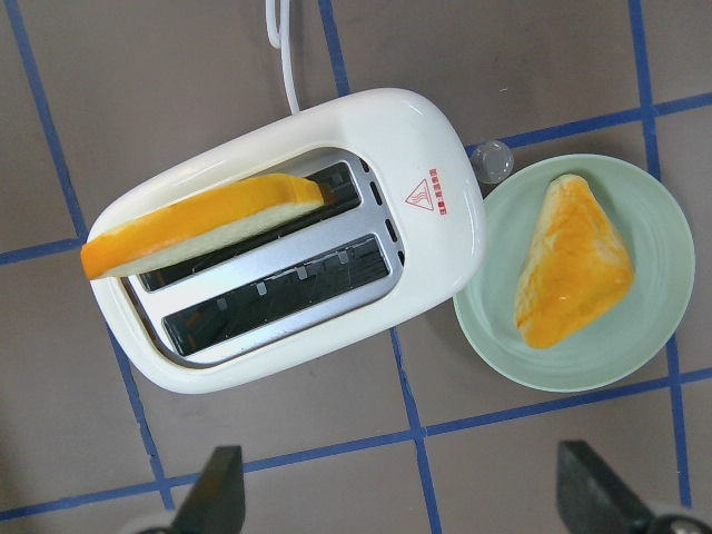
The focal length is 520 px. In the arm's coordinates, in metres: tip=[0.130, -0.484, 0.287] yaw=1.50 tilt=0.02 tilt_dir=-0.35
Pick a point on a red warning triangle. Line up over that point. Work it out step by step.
Red warning triangle: pixel (421, 199)
Spot straight below the gripper: (380, 337)
Offset right in the image: about 0.023 m
Offset up in the image: about 0.077 m
Image right, in the arm's axes = (cos(yaw), sin(yaw)) = (cos(1.50), sin(1.50)) = (0.071, 0.997)
Image up, in the arm's axes = (-sin(yaw), cos(yaw)) = (-0.997, 0.071)
Move = offset right * image right + offset up * image up = 0.023 * (0.071, 0.997) + 0.077 * (-0.997, 0.071) = (-0.075, 0.028) m
Target = tip + move = (0.130, -0.484) + (-0.075, 0.028) = (0.055, -0.456) m
Distance to move = sqrt((-0.075)^2 + 0.028^2) = 0.080 m
Lined up before moving (within 0.02 m)? 0.080 >= 0.02, so no
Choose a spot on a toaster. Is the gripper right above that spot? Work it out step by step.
Toaster: pixel (167, 322)
Spot straight below the gripper: (380, 337)
Offset right in the image: about -0.121 m
Offset up in the image: about 0.011 m
Image right, in the arm's axes = (cos(yaw), sin(yaw)) = (cos(1.50), sin(1.50)) = (0.071, 0.997)
Image up, in the arm's axes = (-sin(yaw), cos(yaw)) = (-0.997, 0.071)
Move = offset right * image right + offset up * image up = -0.121 * (0.071, 0.997) + 0.011 * (-0.997, 0.071) = (-0.020, -0.120) m
Target = tip + move = (0.130, -0.484) + (-0.020, -0.120) = (0.110, -0.604) m
Distance to move = sqrt((-0.020)^2 + (-0.120)^2) = 0.122 m
Lined up (within 0.02 m)? 0.122 >= 0.02, so no
